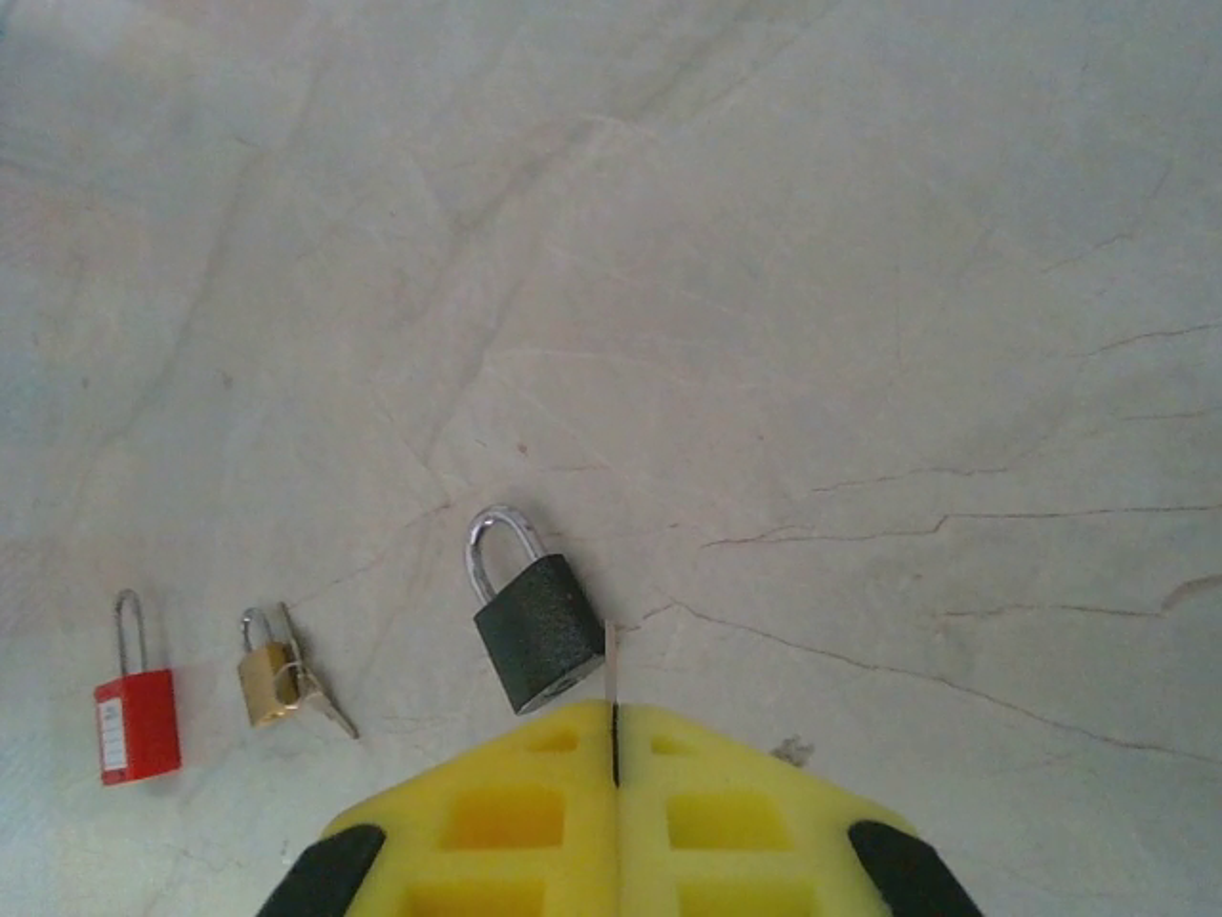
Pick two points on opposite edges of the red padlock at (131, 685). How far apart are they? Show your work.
Physical span ≈ 3.6 cm
Edge pixels: (95, 689), (171, 682)
Span in the image = √((171 − 95)² + (689 − 682)²) = 76 px
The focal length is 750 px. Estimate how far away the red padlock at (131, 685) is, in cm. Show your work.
Distance = focal length × physical span ÷ span in the image = 750 × 3.6 ÷ 76 = 35.5 cm
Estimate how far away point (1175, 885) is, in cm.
11.3
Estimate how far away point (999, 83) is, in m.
0.131
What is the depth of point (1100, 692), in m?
0.120
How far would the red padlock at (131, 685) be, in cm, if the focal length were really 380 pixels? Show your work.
Distance = focal length × physical span ÷ span in the image = 380 × 3.6 ÷ 76 = 18.0 cm
